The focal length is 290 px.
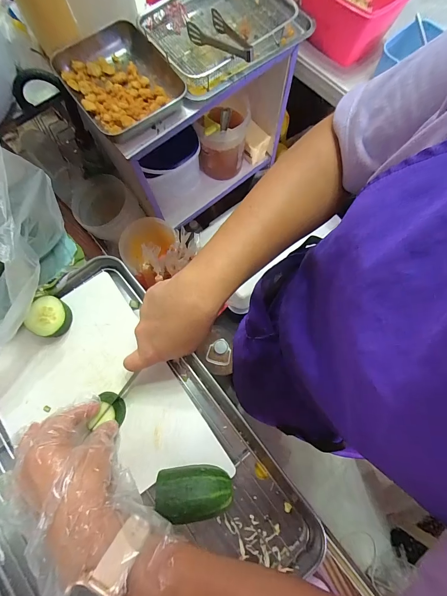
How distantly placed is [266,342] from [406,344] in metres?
0.288

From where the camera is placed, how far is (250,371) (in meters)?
0.517

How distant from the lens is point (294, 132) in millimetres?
1141

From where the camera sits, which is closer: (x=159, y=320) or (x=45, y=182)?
(x=159, y=320)

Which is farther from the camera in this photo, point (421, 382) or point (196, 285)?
point (196, 285)

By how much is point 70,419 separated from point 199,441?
0.133 meters

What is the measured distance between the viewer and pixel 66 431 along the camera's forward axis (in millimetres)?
247

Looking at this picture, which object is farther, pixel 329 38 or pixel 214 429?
pixel 329 38

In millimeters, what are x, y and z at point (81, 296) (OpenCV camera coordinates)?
(-173, -2, 351)

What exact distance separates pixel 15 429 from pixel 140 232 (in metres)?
0.636

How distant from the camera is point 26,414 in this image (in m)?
0.318

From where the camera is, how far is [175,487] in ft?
0.867

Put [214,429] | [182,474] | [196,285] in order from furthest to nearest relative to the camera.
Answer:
[214,429] > [182,474] > [196,285]

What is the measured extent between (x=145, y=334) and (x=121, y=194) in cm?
72.0

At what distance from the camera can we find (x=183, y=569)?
0.631ft

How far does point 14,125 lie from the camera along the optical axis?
63.2 cm

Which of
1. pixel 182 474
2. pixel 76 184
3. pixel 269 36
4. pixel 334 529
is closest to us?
pixel 182 474

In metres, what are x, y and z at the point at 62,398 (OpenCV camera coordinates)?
(-0.182, 0.114, 0.325)

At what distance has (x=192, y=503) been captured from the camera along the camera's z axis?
0.257m

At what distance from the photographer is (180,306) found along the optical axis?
0.246m

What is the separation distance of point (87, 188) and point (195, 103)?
0.421 metres

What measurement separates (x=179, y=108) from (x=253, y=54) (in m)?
0.225

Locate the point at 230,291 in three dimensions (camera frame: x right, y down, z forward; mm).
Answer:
(6, -6, 251)
